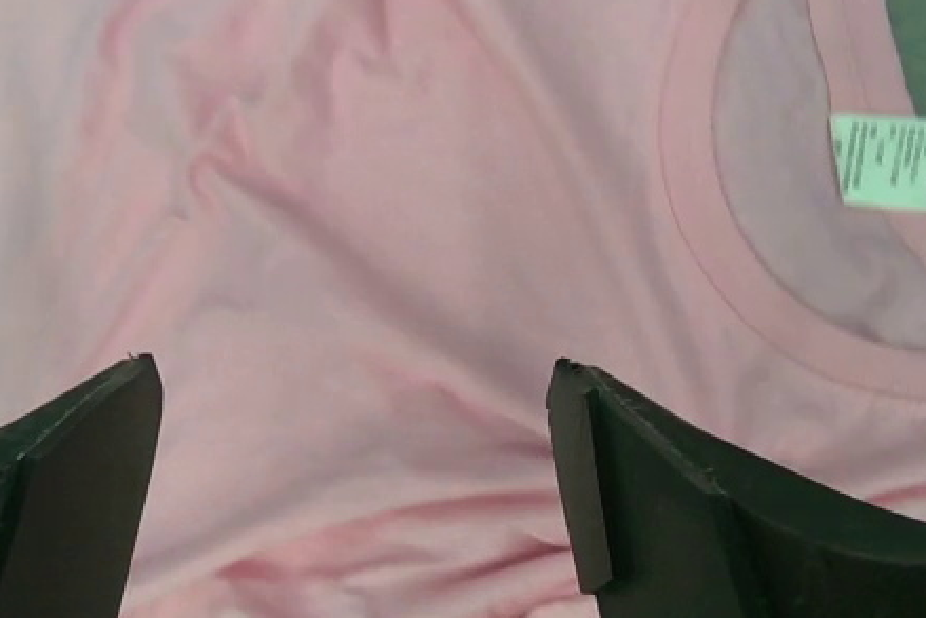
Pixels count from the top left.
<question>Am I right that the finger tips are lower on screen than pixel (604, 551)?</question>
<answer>no</answer>
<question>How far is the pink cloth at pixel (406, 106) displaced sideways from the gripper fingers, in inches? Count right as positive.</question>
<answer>+0.7</answer>
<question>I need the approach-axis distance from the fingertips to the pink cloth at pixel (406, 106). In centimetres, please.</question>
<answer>20.2</answer>
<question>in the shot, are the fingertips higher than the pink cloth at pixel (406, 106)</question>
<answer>no</answer>
